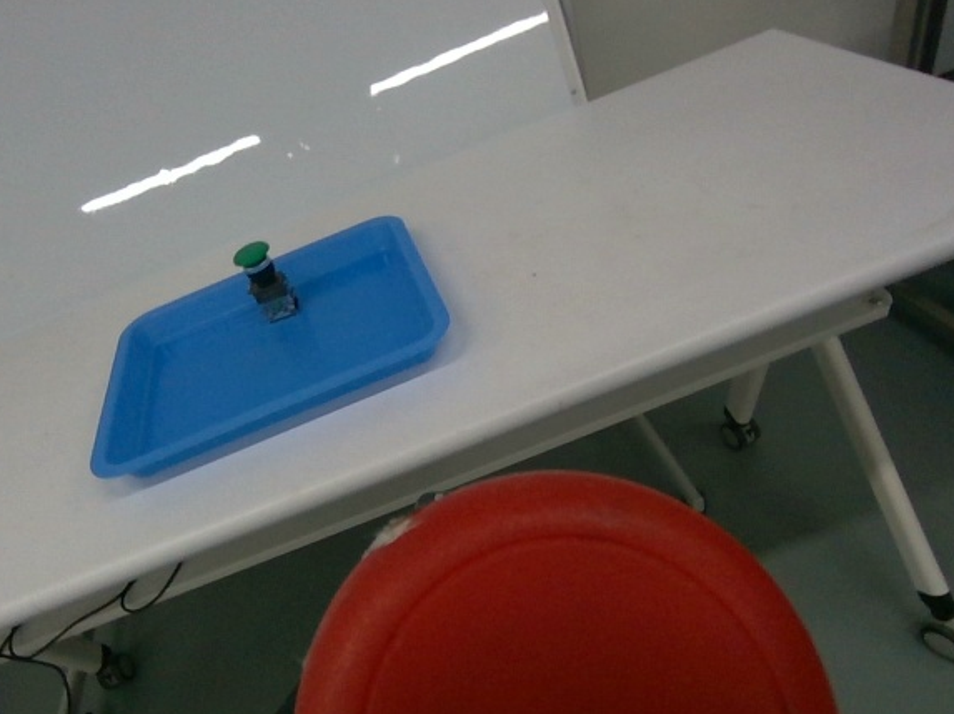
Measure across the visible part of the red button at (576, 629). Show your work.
True span ≈ 5.5 cm
Edges: (318, 629), (806, 629)
Apparent span = 806 - 318 = 488 px
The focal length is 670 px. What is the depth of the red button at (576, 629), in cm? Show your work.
Depth = focal length * true span / apparent span = 670 * 5.5 / 488 = 7.6 cm
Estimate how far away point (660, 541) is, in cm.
7.6
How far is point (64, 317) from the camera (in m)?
0.874
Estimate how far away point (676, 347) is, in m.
0.504
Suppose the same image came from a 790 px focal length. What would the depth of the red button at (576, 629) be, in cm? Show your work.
Depth = focal length * true span / apparent span = 790 * 5.5 / 488 = 8.9 cm
